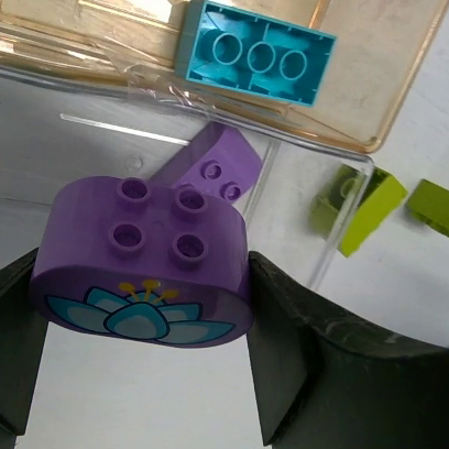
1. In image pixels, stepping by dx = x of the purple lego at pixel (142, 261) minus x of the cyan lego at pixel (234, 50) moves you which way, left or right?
left
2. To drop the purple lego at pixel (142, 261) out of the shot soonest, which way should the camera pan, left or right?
right
